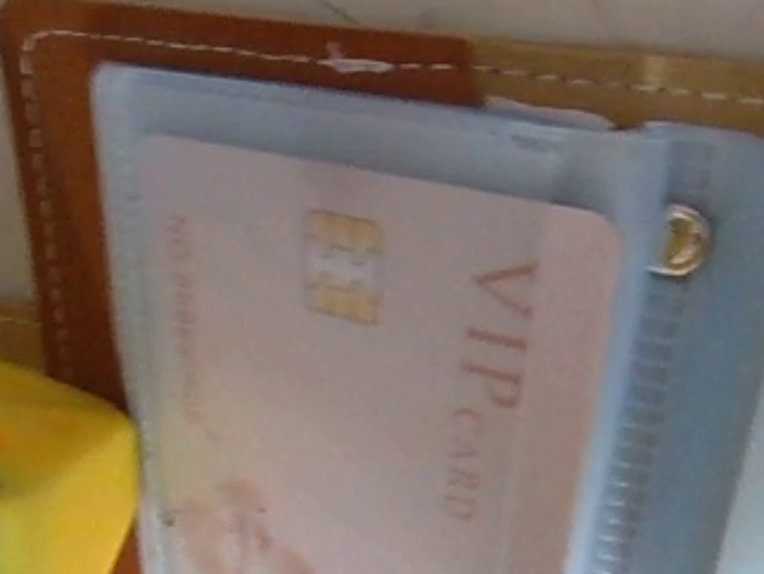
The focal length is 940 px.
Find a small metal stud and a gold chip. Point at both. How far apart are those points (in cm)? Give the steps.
Small metal stud: pixel (686, 243), depth ≈ 8.4 cm
Gold chip: pixel (345, 264), depth ≈ 9.8 cm
Gap across the image ≈ 3.1 cm
Depth gap = 9.8 - 8.4 = 1.4 cm
Straight-line distance = sqrt(gap across the image^2 + depth gap^2) = sqrt(3.1^2 + 1.4^2) = 3.4 cm
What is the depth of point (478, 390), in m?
0.10
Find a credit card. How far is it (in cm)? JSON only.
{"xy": [357, 418], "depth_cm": 10.6}
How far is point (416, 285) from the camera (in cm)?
9.5
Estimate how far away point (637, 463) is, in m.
0.10
